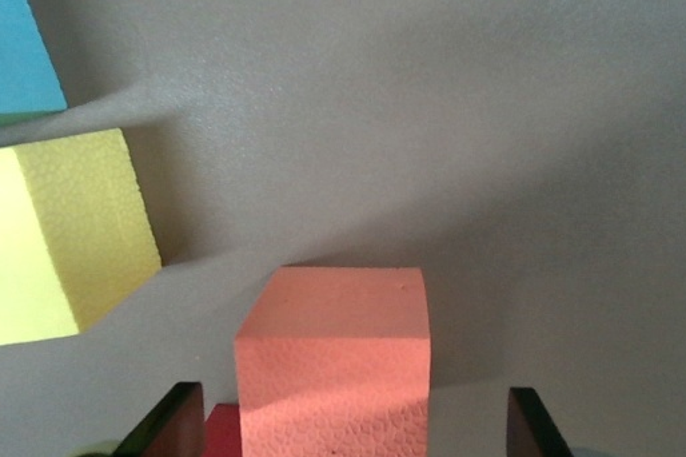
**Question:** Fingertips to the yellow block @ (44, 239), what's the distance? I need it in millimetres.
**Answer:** 108 mm

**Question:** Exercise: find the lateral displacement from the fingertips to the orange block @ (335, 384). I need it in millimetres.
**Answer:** 6 mm to the left

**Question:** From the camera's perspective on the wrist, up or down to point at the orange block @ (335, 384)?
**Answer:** up

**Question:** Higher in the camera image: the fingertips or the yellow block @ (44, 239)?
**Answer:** the yellow block @ (44, 239)

